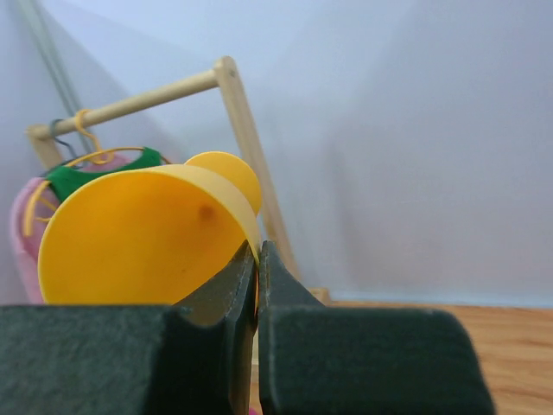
In camera coordinates, the spot at 475,48 has a depth of 0.536 metres.
In camera coordinates, the spot at 120,30 has a depth of 0.782 metres.
The camera is separated from the spot at 144,229 by 0.170 metres.
Looking through the camera, the spot at 96,290 is about 0.145 metres away.
The distance between the lens and the spot at 227,240 is 0.191 metres.
Of the spot at 156,130 and the spot at 524,158, the one farther from the camera is the spot at 156,130.
The estimated distance from the spot at 475,48 to the spot at 144,229 is 0.597 metres.
